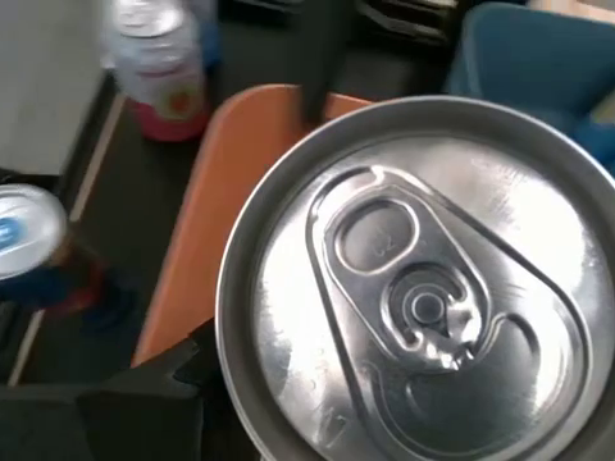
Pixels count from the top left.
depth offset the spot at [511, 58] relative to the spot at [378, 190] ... 13.6 inches.
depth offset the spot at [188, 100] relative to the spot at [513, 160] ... 11.8 inches.
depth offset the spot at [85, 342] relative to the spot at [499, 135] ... 10.6 inches.
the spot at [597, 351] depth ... 2.5 inches.
